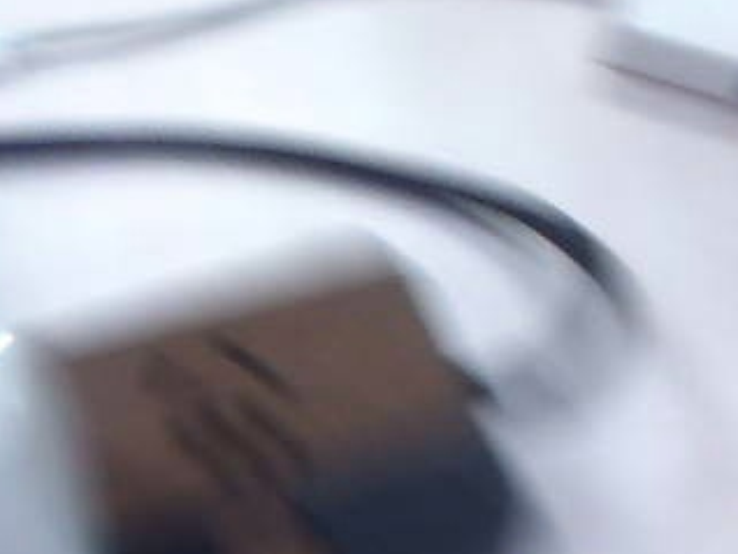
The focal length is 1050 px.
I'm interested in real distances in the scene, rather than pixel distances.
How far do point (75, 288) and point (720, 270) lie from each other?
0.159 meters

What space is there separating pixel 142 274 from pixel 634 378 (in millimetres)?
120

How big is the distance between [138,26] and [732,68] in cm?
16.5

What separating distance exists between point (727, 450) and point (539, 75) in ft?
0.385

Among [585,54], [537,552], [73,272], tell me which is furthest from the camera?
[585,54]

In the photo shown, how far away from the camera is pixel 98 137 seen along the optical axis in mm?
282

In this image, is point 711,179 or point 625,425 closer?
point 625,425

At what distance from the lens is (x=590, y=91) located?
30.3 cm

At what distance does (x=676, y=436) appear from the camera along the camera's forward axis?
245 millimetres

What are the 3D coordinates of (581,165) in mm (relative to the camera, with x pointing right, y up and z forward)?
(56, 30, 287)

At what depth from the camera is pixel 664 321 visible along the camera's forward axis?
262 mm

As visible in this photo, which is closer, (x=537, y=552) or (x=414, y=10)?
(x=537, y=552)

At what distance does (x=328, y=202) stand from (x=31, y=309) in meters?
0.081

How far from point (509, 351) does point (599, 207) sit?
51mm

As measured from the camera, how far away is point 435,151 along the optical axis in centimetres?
28.8

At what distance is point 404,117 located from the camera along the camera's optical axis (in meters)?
0.293

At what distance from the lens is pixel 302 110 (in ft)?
0.961

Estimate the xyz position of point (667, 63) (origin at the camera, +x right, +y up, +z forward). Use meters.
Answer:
(0.080, 0.058, 0.297)

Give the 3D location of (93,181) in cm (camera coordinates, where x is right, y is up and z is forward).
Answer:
(-7.3, 2.5, 27.4)

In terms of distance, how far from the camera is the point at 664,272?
0.270 meters

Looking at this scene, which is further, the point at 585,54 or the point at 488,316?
the point at 585,54

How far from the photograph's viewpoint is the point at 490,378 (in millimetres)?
250

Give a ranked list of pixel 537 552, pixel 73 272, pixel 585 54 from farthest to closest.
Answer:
pixel 585 54
pixel 73 272
pixel 537 552
